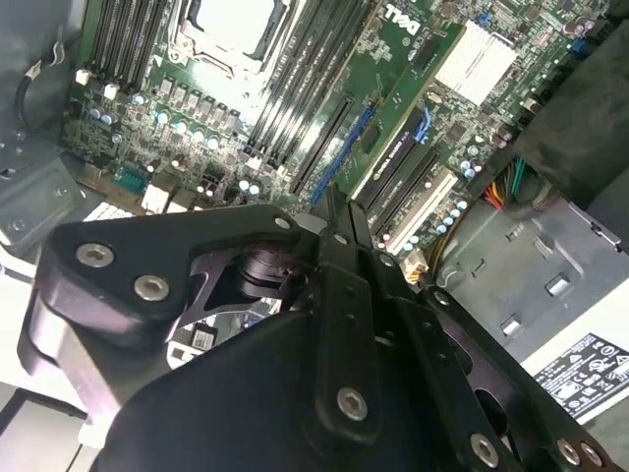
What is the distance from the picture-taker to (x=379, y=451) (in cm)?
6.6

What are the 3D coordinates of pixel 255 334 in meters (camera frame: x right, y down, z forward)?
(-0.012, 0.021, 0.080)

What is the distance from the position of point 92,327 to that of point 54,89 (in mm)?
275

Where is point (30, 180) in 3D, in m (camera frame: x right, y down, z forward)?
(-0.178, -0.033, 0.242)

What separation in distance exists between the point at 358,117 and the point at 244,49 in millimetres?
95

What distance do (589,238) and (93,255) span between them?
250 mm

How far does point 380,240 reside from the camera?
347 mm

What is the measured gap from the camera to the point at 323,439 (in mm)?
61

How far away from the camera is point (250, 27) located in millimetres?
260

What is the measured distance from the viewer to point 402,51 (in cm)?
27.2

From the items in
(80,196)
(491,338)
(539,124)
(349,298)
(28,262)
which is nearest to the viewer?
(349,298)

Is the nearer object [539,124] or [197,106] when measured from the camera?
[539,124]

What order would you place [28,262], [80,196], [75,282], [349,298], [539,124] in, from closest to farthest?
[75,282] → [349,298] → [28,262] → [539,124] → [80,196]

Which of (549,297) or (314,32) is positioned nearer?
(549,297)

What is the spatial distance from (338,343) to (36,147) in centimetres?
28.1

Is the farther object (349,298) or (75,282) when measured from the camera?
(349,298)

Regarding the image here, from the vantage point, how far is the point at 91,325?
7.0cm

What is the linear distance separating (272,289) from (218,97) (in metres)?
0.220

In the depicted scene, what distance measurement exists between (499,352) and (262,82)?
243 millimetres

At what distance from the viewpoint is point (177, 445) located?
0.054m

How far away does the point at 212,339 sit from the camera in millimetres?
237

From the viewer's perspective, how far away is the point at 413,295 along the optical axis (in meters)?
0.122

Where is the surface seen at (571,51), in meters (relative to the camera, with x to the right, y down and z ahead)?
(0.179, -0.126, 0.267)
